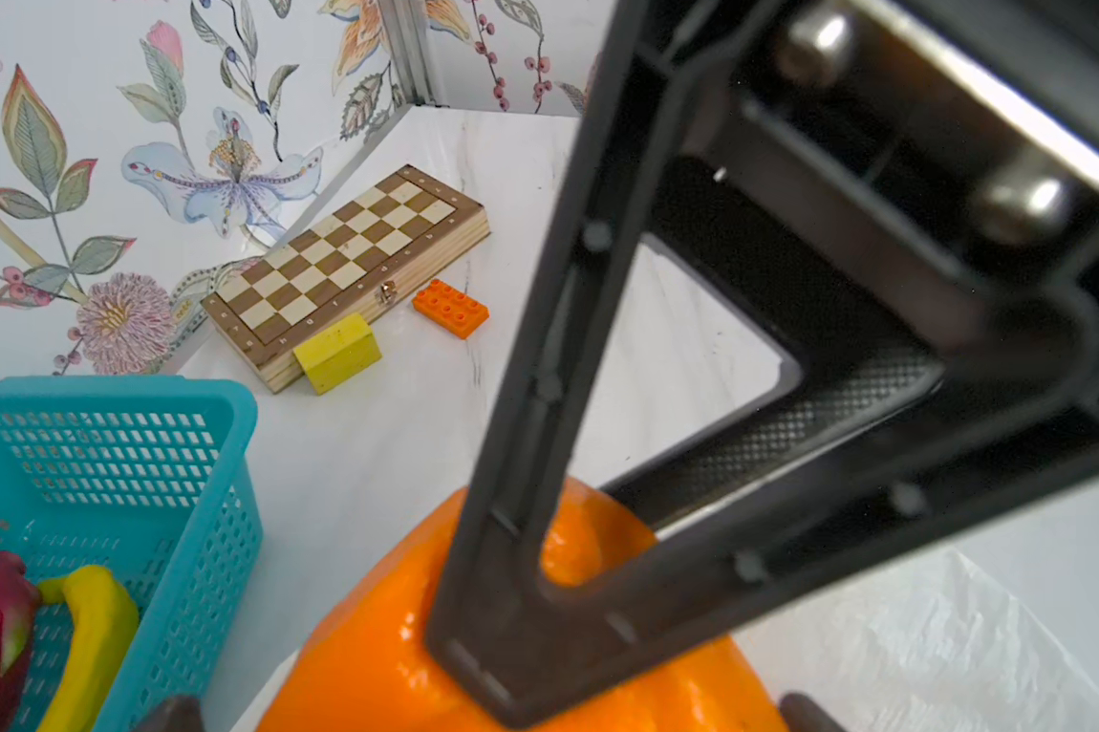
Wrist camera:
To slip past the basket at pixel x=71, y=470 without contact, should the gripper travel along the left or right part of the frame?
=> Right.
Which vertical line of a 3x3 composition grid lies closer to the chessboard at pixel x=383, y=244: left or right?
=> Left.
Going by the picture, should the basket at pixel x=71, y=470 be shifted right or left to make it more off-centre?
=> Left.
